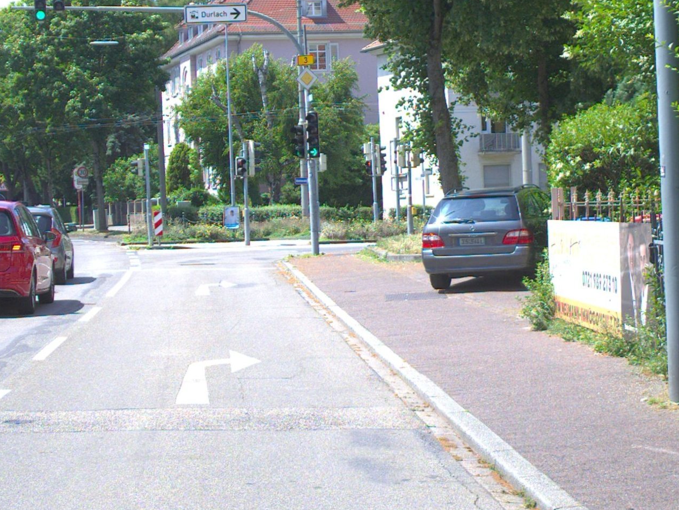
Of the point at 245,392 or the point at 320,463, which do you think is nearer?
the point at 320,463

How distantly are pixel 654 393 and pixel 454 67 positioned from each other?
25542 mm

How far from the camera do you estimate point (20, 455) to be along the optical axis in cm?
1122

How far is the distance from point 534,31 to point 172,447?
86.4 feet

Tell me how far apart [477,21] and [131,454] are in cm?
2668

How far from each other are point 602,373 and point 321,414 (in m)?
2.94

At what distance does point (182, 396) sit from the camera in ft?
47.7

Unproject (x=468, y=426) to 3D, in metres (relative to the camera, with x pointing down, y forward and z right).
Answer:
(1.15, 12.43, 0.87)

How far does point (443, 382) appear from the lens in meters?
15.2

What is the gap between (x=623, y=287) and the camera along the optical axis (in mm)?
16480

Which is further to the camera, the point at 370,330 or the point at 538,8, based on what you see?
the point at 538,8

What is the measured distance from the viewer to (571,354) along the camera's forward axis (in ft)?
55.4

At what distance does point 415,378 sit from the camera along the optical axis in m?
16.0

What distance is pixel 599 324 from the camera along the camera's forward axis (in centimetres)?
1698

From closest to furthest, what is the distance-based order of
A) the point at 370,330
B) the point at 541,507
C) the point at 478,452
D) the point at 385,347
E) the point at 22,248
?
the point at 541,507, the point at 478,452, the point at 385,347, the point at 370,330, the point at 22,248

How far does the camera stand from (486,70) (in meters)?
44.7

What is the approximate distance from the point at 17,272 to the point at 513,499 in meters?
16.1

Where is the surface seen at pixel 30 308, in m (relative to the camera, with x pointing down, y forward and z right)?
(0.79, 27.18, -4.57)

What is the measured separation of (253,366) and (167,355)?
1684mm

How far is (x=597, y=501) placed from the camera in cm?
914

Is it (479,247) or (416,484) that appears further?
(479,247)

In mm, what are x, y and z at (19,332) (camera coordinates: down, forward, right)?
(946, 22511, -3929)

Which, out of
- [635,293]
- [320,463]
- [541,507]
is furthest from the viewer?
[635,293]
